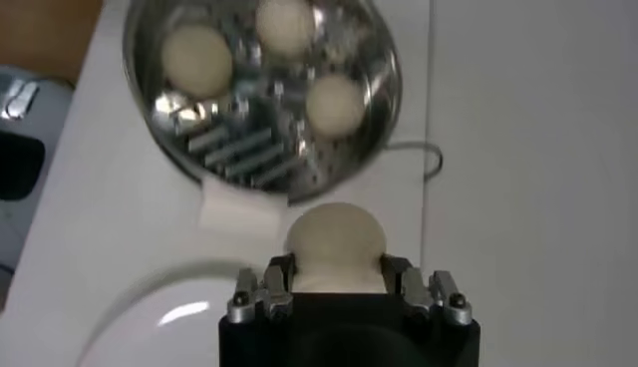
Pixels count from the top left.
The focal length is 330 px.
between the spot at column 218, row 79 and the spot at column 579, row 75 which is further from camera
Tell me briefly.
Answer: The spot at column 579, row 75 lies farther out.
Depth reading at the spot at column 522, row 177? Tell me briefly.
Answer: It's roughly 68.8 cm from the lens.
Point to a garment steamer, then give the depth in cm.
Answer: I don't see a garment steamer.
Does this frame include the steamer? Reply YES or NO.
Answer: YES
